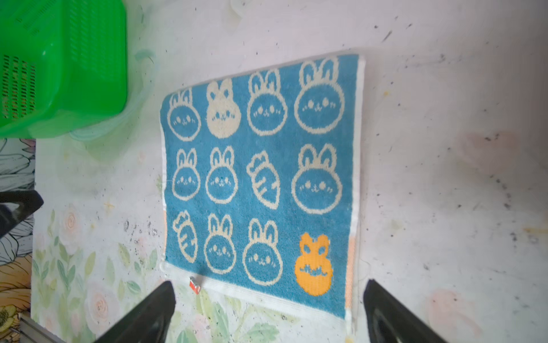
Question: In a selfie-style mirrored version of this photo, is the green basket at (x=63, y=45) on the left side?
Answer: No.

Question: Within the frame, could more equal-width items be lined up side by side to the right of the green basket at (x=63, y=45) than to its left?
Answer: Yes.

